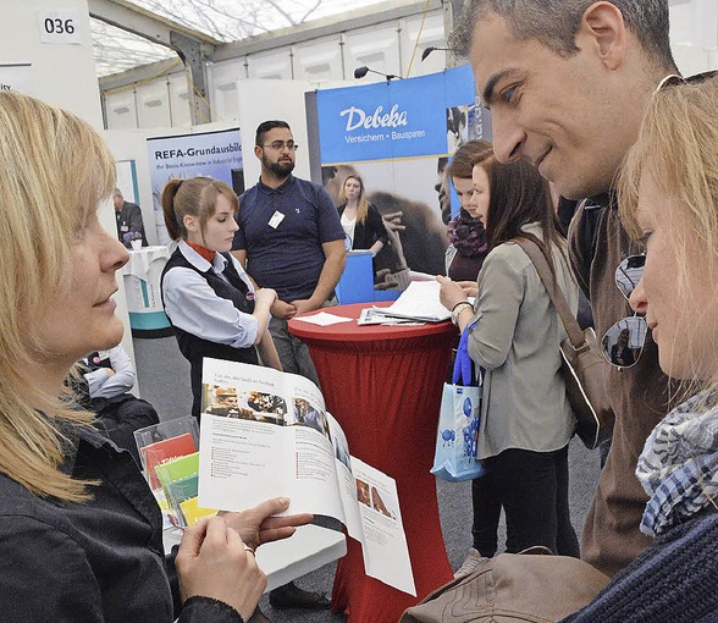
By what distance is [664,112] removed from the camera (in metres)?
0.69

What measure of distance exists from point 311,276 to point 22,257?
3.07 m

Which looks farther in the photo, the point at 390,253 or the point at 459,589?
the point at 390,253

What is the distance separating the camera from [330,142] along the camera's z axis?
5.37 meters

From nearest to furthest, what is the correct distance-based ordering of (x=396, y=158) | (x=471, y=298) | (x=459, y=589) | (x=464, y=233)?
(x=459, y=589), (x=471, y=298), (x=464, y=233), (x=396, y=158)

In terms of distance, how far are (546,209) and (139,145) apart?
23.1 feet

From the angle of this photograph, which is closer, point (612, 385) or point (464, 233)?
point (612, 385)

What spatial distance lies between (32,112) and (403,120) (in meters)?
4.41

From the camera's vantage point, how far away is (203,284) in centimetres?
265

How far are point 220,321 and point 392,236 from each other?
9.28ft

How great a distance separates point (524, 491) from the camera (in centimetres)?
218

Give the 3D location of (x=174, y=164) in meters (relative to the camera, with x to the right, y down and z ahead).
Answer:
(-2.15, -1.71, 7.75)

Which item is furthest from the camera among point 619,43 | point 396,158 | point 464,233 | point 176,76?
point 176,76

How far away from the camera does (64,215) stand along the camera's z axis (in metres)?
0.79

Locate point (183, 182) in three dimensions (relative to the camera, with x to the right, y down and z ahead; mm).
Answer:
(-775, -570, 2950)

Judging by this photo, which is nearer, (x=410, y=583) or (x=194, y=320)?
(x=410, y=583)

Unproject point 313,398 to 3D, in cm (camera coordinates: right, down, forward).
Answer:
(-9, 17, 132)

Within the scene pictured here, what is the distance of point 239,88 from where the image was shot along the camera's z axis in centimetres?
526

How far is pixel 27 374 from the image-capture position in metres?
0.80

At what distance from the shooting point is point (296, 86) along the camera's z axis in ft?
17.8

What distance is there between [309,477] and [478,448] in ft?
3.74

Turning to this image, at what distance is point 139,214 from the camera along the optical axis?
7.65 m

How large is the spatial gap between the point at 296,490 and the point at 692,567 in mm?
721
